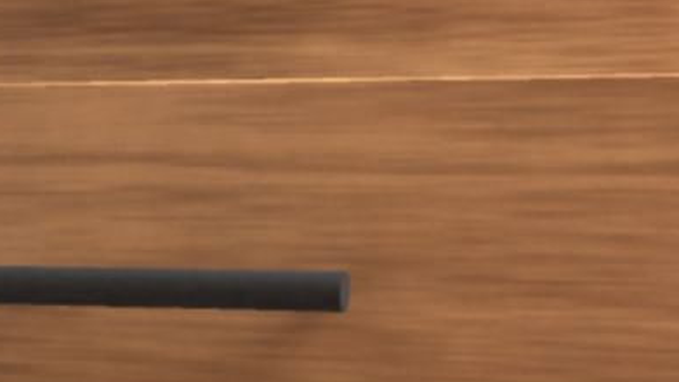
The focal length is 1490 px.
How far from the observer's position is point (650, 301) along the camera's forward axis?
39.7 centimetres

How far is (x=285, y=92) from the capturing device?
427mm

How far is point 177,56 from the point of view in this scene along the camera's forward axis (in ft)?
1.83

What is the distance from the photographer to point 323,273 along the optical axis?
386 millimetres

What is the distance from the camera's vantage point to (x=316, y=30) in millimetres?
547

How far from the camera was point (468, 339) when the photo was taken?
1.339 feet

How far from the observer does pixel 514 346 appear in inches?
15.94

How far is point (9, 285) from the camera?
0.40 m
